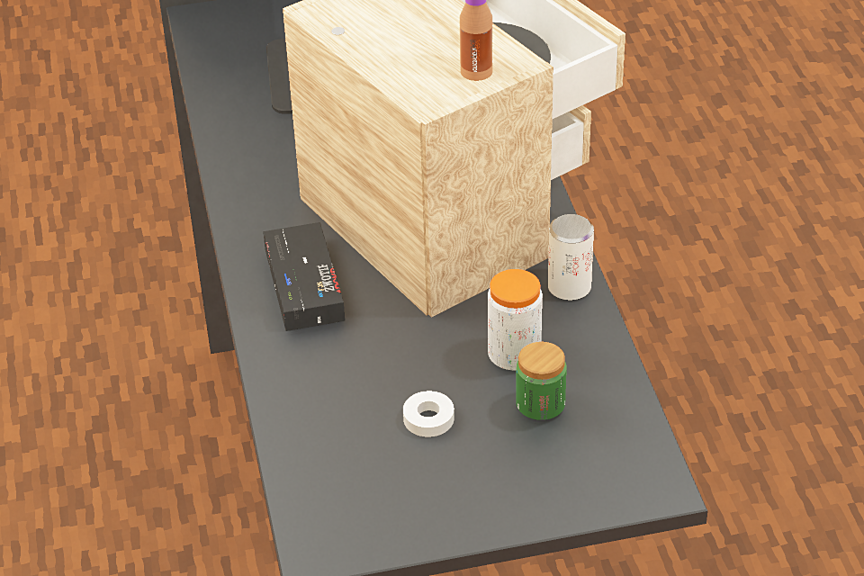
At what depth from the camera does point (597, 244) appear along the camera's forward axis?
425.0 centimetres

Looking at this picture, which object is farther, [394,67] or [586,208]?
[586,208]

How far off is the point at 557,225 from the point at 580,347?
0.185 metres

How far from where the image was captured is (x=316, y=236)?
2850 mm

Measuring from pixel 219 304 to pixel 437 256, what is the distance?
1.313 metres

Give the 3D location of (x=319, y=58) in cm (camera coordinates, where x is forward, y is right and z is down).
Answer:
(270.4, -16.5, -33.9)

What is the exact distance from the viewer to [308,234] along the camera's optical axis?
2854mm

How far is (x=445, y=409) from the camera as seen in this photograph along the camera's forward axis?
259.1 cm

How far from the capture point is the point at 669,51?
4823mm

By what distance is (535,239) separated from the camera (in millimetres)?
2812

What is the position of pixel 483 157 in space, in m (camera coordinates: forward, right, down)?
(2.636, 0.074, -0.187)

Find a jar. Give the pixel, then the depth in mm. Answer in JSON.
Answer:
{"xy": [513, 316], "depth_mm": 2594}

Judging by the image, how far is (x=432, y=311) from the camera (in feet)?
9.046

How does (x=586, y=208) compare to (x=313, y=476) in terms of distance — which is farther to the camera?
(x=586, y=208)

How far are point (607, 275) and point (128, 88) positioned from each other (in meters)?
1.413

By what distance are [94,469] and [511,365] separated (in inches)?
54.70

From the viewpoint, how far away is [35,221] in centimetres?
436.2

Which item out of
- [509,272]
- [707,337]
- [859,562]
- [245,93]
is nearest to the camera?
[509,272]
